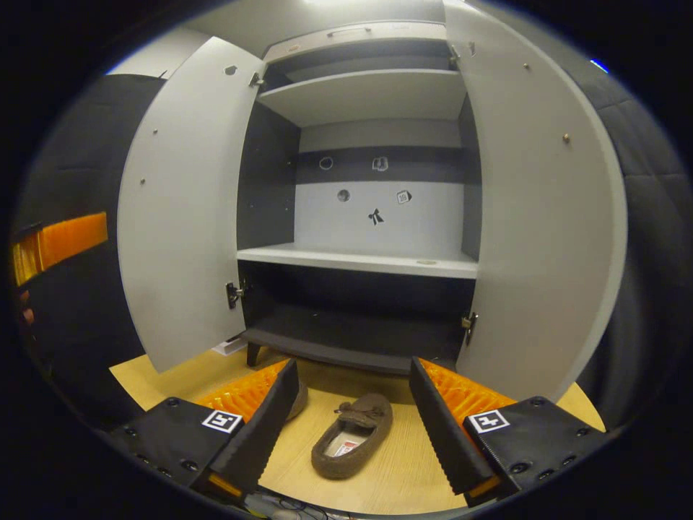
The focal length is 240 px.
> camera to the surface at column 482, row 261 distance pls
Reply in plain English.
Its depth is about 0.283 m.
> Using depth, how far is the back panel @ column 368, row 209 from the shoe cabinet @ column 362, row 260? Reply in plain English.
0.301 m
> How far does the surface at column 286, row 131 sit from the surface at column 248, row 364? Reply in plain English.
approx 0.712 m
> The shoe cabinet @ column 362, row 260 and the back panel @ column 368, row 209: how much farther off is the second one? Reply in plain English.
0.252 m, approximately.
